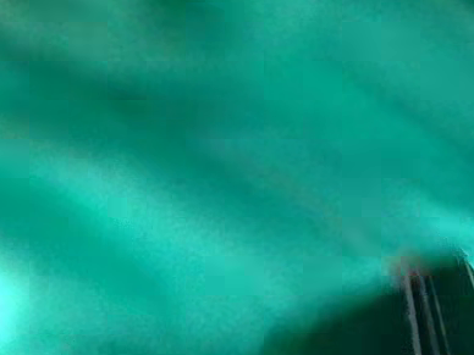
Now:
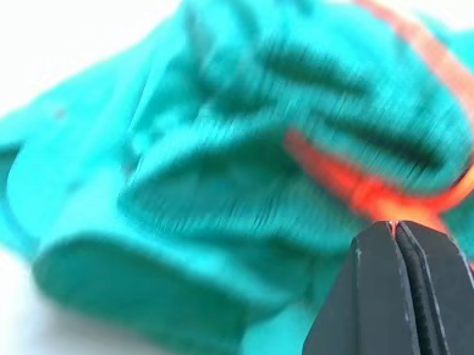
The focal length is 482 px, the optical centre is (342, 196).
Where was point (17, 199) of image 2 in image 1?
out of view
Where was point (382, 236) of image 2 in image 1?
moved
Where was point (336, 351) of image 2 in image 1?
on the gripper
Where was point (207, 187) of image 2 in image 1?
out of view
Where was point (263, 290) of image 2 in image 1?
out of view
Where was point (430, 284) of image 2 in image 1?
on the gripper
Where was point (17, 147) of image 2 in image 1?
out of view
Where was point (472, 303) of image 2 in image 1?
on the gripper
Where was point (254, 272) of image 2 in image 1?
out of view
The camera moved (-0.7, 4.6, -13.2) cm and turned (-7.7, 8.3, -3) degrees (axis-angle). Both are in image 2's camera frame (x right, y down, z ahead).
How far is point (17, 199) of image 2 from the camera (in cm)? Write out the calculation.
Same point in image 1: out of view, so can't triangulate
Depth ≈ 15.0 cm
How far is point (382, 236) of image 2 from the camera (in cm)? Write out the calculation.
Same point in image 1: it moved, so can't triangulate
Depth ≈ 8.2 cm
